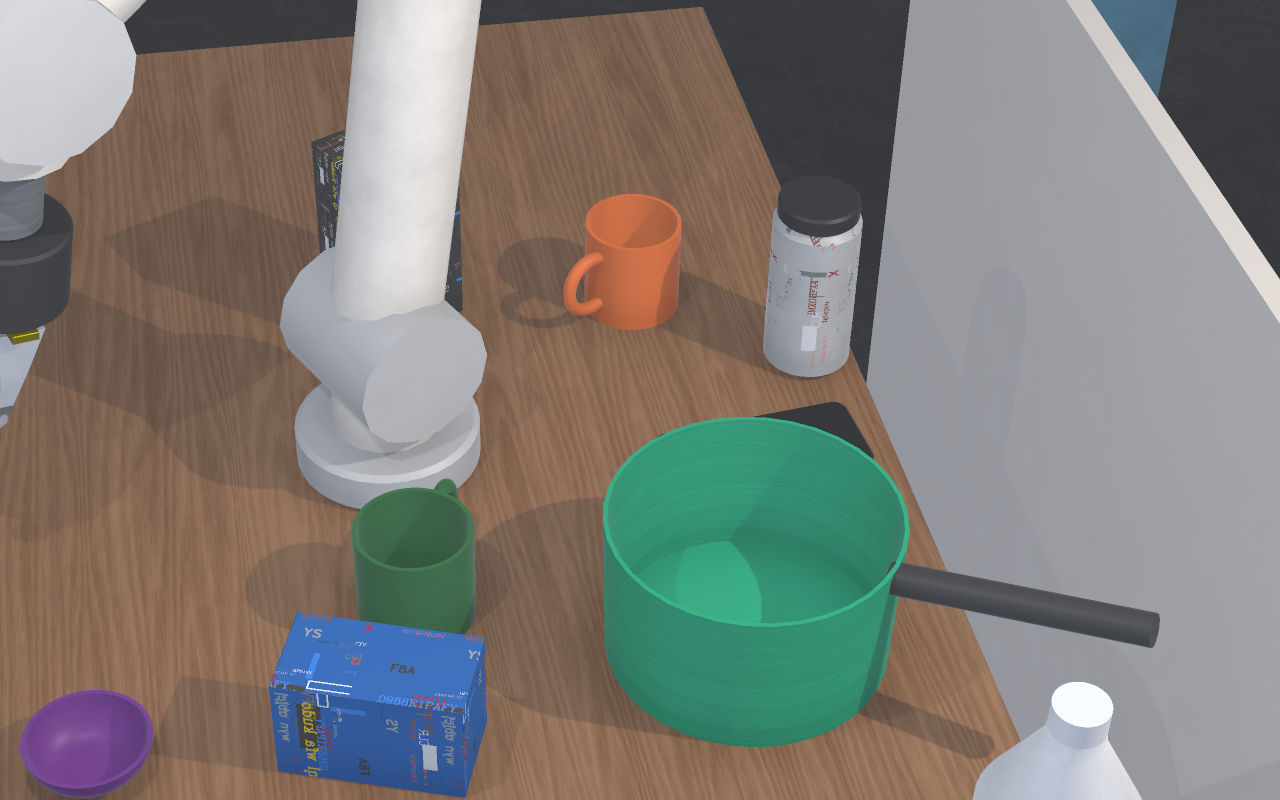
Q: between the box at pixel (379, 704) and the jar at pixel (812, 276) which is further from camera
A: the jar
Q: The mug at pixel (416, 542) is how far from the camera?
A: approximately 1.63 m
Q: am i right that the surface at (944, 524) is further from camera than the surface at (877, 549)
Yes or no?
A: yes
Q: Need depth of the pot at pixel (779, 560) from the camera.
A: approximately 1.66 m
Q: The surface at (359, 571): less than 0.79 m from camera? Yes or no?
A: no
